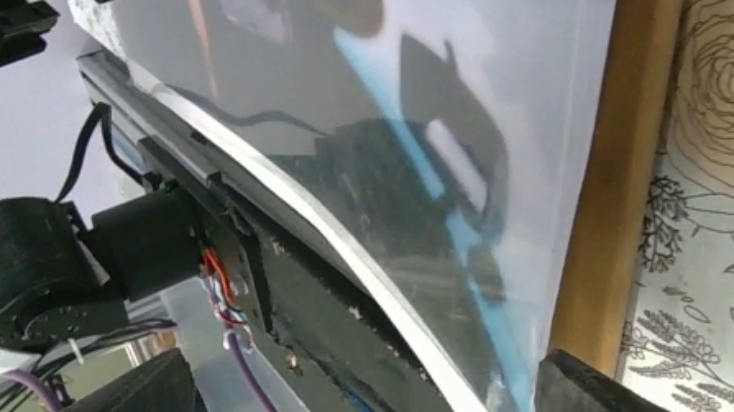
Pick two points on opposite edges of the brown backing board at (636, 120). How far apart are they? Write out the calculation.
Real span ≈ 1.3 cm
Edge pixels: (599, 113), (660, 125)
Span in pixels = √((660 − 599)² + (125 − 113)²) = 62 px
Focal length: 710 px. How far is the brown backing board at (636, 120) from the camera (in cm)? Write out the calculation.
Depth = focal length × real span ÷ span in pixels = 710 × 1.3 ÷ 62 = 14.9 cm
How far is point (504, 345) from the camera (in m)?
0.21
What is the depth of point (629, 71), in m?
0.13
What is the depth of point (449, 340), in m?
0.24
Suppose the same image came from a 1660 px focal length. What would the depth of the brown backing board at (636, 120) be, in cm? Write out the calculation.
Depth = focal length × real span ÷ span in pixels = 1660 × 1.3 ÷ 62 = 34.8 cm
